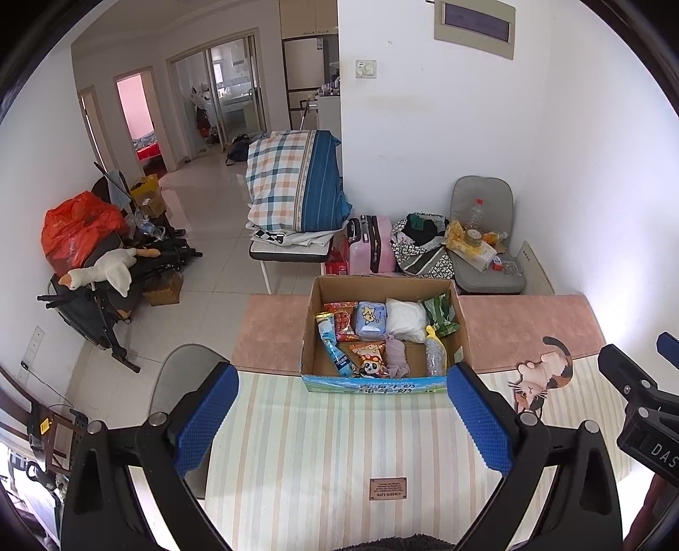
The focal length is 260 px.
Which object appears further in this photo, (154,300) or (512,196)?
(154,300)

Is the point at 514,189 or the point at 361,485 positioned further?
the point at 514,189

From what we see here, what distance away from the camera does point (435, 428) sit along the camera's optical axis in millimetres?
486

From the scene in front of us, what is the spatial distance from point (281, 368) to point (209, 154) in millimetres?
4712

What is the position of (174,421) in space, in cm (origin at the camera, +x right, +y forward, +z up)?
(-5.7, 6.7, -4.5)

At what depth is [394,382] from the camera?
461 mm

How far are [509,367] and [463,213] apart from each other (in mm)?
941

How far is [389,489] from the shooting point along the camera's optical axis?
407 millimetres

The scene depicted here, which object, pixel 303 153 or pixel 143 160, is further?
pixel 143 160

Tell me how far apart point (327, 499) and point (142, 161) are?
5841 mm

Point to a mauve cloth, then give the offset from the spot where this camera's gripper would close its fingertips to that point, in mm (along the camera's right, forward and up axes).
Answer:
[397,355], offset (124, 433, -113)

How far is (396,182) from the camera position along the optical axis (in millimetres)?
1253

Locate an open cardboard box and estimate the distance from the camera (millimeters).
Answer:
(311, 315), 585 millimeters

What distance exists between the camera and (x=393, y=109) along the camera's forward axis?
95.8 cm

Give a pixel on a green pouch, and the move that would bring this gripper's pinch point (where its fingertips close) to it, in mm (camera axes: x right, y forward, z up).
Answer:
(441, 313), offset (230, 439, -21)

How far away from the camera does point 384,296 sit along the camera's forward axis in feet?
2.170

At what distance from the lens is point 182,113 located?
318.7 cm

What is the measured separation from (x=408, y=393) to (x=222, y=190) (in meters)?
3.089

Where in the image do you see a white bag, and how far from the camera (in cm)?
(405, 318), 59.8 cm

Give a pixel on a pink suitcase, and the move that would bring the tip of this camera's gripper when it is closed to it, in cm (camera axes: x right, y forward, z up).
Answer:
[374, 244], offset (15.2, 109.0, 24.7)

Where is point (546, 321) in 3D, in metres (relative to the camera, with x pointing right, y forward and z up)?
(0.651, 0.641, -0.103)

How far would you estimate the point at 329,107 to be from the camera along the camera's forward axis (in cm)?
200.4

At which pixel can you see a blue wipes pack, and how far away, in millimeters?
(370, 317), 636 millimeters
